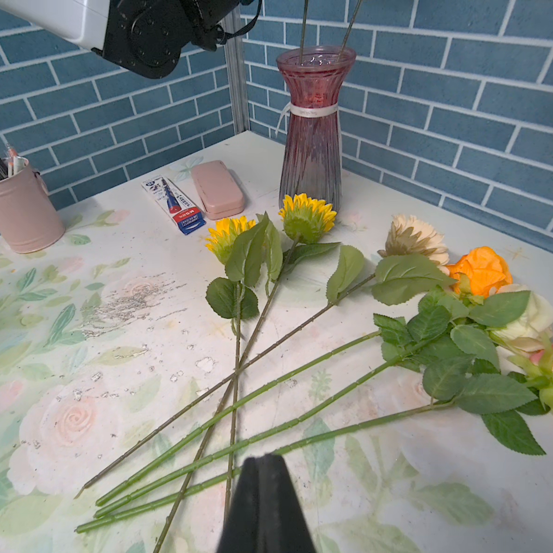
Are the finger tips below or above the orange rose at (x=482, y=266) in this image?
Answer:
below
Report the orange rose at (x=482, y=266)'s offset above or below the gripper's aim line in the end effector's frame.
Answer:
down by 2.0 inches
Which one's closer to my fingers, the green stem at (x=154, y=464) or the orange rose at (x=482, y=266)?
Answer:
the green stem
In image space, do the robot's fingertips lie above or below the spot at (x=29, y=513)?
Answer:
above
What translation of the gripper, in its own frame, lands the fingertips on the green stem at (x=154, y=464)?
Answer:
left by 3.8 inches; down by 7.0 inches; forward by 5.1 inches
